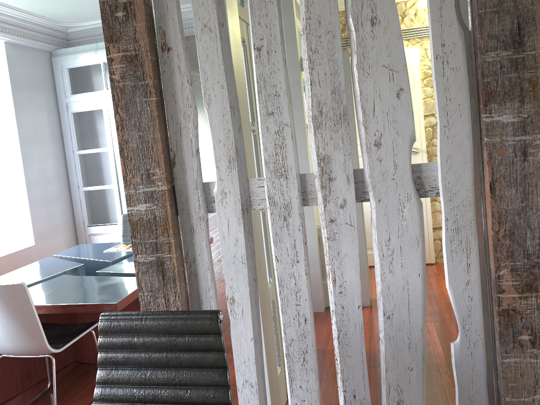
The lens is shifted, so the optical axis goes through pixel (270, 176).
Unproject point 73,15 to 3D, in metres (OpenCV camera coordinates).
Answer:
(-2.03, -1.66, 4.83)

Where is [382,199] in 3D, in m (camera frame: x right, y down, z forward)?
(0.39, 0.08, 1.61)

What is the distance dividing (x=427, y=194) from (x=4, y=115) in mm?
4627

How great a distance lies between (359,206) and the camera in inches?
155

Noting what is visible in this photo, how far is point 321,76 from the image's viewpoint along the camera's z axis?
5.29 feet

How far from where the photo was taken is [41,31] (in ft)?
16.8

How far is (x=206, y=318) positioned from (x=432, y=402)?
5.75 feet

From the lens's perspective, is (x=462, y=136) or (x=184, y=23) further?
(x=184, y=23)

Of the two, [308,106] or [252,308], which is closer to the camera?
[308,106]

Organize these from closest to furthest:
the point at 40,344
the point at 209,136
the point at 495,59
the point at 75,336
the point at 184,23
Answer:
the point at 495,59 → the point at 40,344 → the point at 75,336 → the point at 184,23 → the point at 209,136

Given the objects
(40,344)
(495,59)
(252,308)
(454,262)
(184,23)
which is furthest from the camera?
(184,23)

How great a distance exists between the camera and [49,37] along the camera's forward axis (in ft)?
17.2

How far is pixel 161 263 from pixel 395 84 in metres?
1.07

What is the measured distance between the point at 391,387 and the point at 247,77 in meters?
1.65

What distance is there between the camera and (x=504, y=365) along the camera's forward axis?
1.54 metres

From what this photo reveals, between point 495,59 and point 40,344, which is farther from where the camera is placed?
point 40,344

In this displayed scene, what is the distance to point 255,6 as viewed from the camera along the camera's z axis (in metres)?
1.64

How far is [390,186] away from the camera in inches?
63.1

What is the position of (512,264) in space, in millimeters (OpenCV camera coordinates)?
(780, 285, 1504)

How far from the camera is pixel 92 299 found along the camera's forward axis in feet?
9.49

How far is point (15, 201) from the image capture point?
4880 mm

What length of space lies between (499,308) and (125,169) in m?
1.39

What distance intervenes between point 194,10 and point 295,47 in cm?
224
